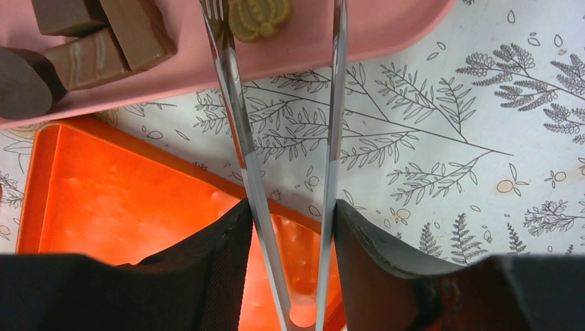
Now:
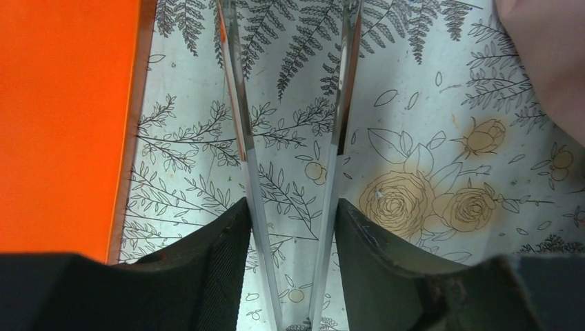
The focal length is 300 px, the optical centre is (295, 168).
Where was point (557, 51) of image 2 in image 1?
out of view
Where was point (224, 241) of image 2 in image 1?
on the gripper
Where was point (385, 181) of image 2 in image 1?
out of view
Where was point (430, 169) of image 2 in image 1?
out of view
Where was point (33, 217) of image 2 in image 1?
out of view
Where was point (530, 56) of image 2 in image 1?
out of view
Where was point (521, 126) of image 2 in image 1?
out of view
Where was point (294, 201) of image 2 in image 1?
out of view
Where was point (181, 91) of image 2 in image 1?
hidden
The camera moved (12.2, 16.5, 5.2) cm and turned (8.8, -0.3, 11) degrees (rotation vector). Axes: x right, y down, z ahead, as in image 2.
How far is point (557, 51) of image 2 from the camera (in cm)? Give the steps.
Same point in image 1: out of view, so can't triangulate
Depth ≈ 12.2 cm
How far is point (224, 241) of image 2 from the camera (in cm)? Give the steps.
Same point in image 1: it moves with the camera, so can't triangulate
Depth ≈ 9.3 cm
